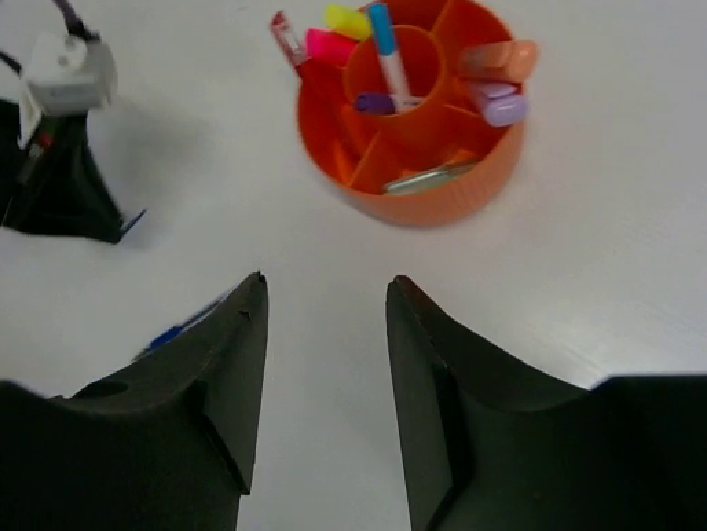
need width of the orange marker at [499, 62]
(in inches)
0.8in
I need to know which of the pink cap at [325, 46] and the orange marker at [499, 62] is farther from the camera.
[1] the orange marker
[2] the pink cap
2
Tell me the distance from the camera to the yellow cap at [344, 21].
[1] 7.7in
[2] 13.9in
2
